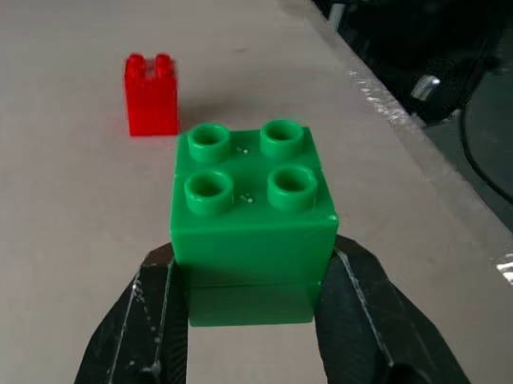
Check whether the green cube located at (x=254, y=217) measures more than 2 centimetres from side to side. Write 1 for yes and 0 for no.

1

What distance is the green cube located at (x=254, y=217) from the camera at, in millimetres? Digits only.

74

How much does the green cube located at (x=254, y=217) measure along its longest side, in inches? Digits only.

1.9

